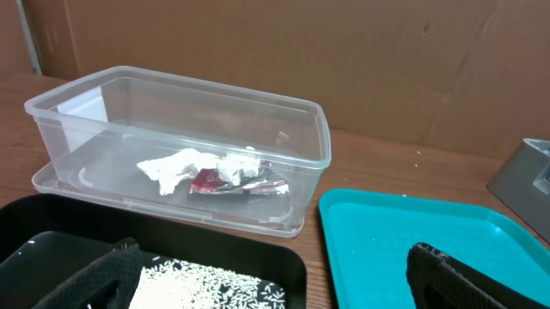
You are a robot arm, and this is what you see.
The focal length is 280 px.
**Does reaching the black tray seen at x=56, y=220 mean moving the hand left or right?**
left

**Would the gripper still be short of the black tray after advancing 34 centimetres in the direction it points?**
no

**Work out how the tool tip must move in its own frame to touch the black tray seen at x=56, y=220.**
21.2 centimetres left / 10.1 centimetres down / 14.0 centimetres forward

